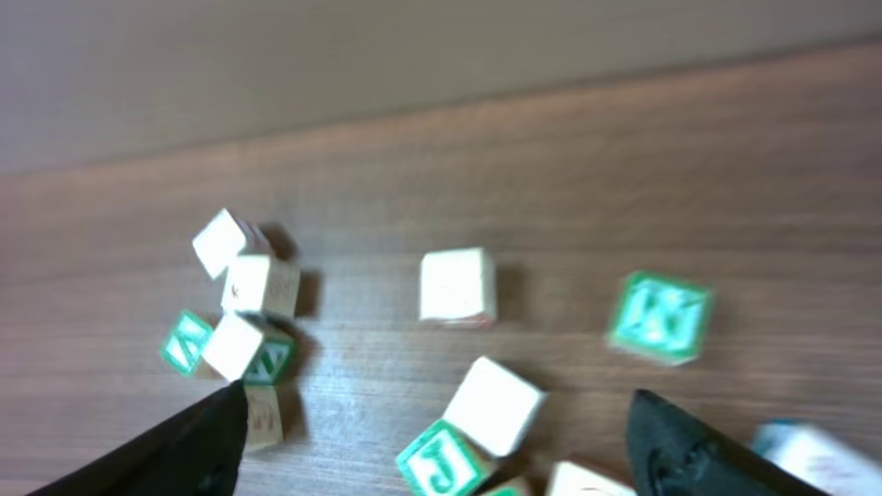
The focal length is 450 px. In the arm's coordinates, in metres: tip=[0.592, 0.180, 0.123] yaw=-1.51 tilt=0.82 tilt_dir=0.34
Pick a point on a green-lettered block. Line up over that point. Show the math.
Green-lettered block: at (445, 469)
Spot straight below the gripper: (507, 412)
Gap right in the image ≈ -0.027 m
Gap up in the image ≈ -0.022 m
Image right, in the arm's axes = (cos(yaw), sin(yaw)) = (cos(-1.51), sin(-1.51)) = (0.061, -0.998)
Image up, in the arm's axes = (-sin(yaw), cos(yaw)) = (0.998, 0.061)
Move = gap right * image right + gap up * image up = -0.027 * (0.061, -0.998) + (-0.022) * (0.998, 0.061) = (-0.024, 0.026) m
Target = tip + move = (0.592, 0.180) + (-0.024, 0.026) = (0.568, 0.206) m
Distance to move = sqrt((-0.024)^2 + 0.026^2) = 0.035 m
Lined up before moving (within 0.02 m)? 0.035 >= 0.02, so no
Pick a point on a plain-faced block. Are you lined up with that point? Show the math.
Plain-faced block: at (458, 270)
Spot straight below the gripper: (507, 412)
Gap right in the image ≈ -0.020 m
Gap up in the image ≈ 0.063 m
Image right, in the arm's axes = (cos(yaw), sin(yaw)) = (cos(-1.51), sin(-1.51)) = (0.061, -0.998)
Image up, in the arm's axes = (-sin(yaw), cos(yaw)) = (0.998, 0.061)
Move = gap right * image right + gap up * image up = -0.020 * (0.061, -0.998) + 0.063 * (0.998, 0.061) = (0.062, 0.024) m
Target = tip + move = (0.592, 0.180) + (0.062, 0.024) = (0.654, 0.204) m
Distance to move = sqrt(0.062^2 + 0.024^2) = 0.066 m
Lined up (within 0.02 m)? 0.066 >= 0.02, so no
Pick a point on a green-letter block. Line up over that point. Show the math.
Green-letter block: at (190, 331)
Spot straight below the gripper: (507, 412)
Gap right in the image ≈ -0.178 m
Gap up in the image ≈ 0.042 m
Image right, in the arm's axes = (cos(yaw), sin(yaw)) = (cos(-1.51), sin(-1.51)) = (0.061, -0.998)
Image up, in the arm's axes = (-sin(yaw), cos(yaw)) = (0.998, 0.061)
Move = gap right * image right + gap up * image up = -0.178 * (0.061, -0.998) + 0.042 * (0.998, 0.061) = (0.031, 0.180) m
Target = tip + move = (0.592, 0.180) + (0.031, 0.180) = (0.623, 0.360) m
Distance to move = sqrt(0.031^2 + 0.180^2) = 0.183 m
Lined up before moving (within 0.02 m)? 0.183 >= 0.02, so no
